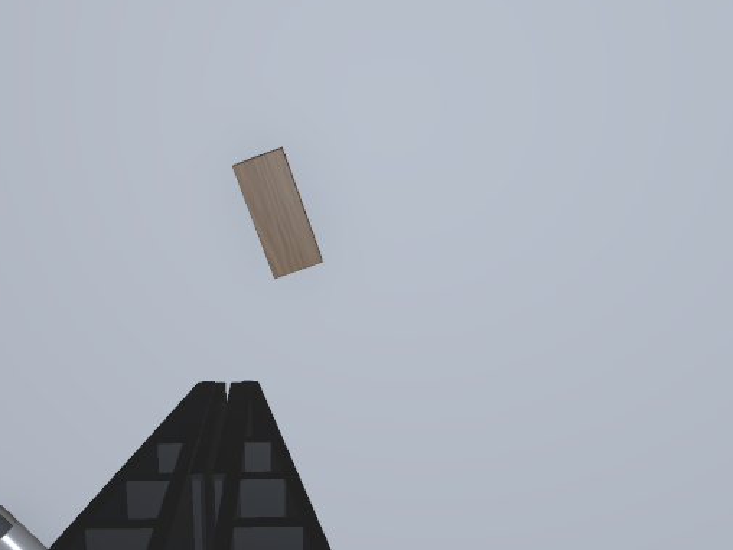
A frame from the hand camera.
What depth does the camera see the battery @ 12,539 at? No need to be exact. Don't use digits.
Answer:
four hundred eighteen millimetres
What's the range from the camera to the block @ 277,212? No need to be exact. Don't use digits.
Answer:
three hundred eighty-seven millimetres
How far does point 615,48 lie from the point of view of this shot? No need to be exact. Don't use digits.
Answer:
four hundred eleven millimetres
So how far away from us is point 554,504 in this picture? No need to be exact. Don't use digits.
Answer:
four hundred seventy-seven millimetres
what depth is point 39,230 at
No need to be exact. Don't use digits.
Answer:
three hundred ninety-three millimetres
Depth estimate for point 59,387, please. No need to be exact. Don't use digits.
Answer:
four hundred eighteen millimetres
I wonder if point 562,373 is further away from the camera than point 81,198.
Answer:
yes
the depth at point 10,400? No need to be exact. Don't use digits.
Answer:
four hundred sixteen millimetres
